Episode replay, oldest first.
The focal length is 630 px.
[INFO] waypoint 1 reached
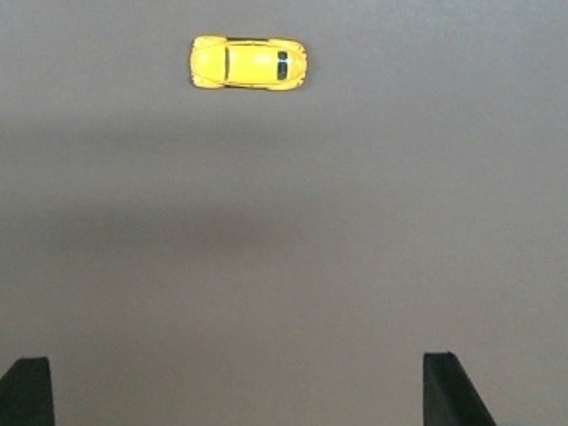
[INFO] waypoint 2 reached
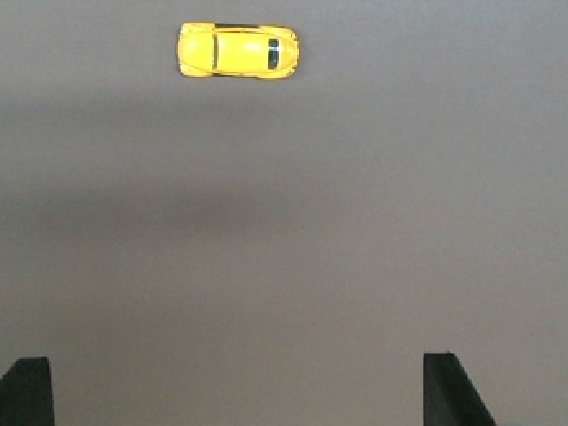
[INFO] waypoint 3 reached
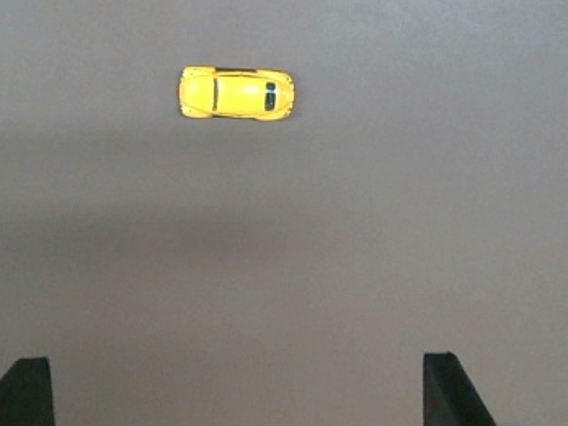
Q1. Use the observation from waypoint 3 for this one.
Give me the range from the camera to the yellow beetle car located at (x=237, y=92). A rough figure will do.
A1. 56 cm

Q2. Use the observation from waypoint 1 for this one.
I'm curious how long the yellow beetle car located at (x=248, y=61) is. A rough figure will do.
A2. 11 cm

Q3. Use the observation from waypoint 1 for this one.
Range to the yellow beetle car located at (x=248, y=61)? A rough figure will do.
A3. 56 cm

